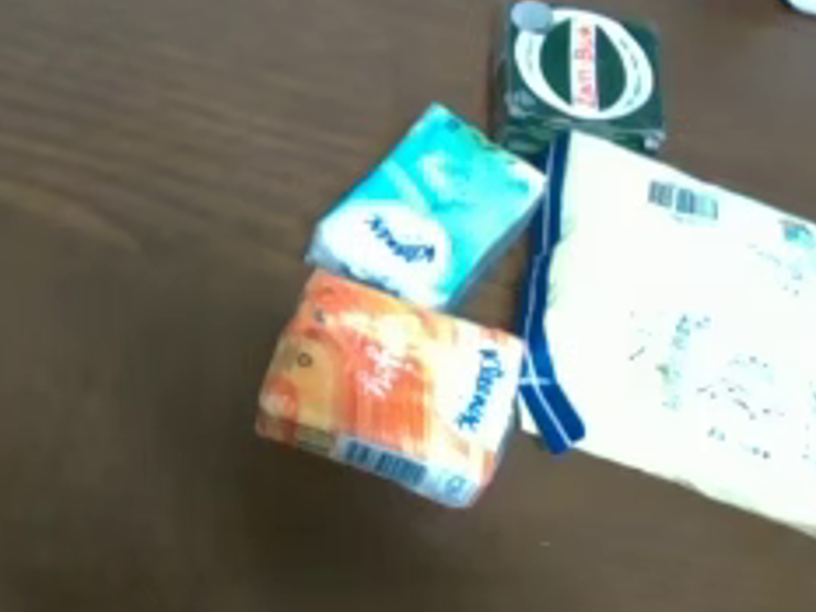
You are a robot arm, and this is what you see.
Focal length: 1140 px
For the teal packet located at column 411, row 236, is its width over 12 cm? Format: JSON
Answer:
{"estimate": false}
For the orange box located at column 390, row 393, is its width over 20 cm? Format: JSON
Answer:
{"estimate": false}
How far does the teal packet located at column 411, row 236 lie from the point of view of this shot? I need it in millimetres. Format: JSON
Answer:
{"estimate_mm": 372}
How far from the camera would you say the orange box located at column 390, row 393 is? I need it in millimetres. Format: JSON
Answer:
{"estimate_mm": 347}
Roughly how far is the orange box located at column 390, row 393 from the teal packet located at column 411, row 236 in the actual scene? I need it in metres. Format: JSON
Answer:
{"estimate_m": 0.058}
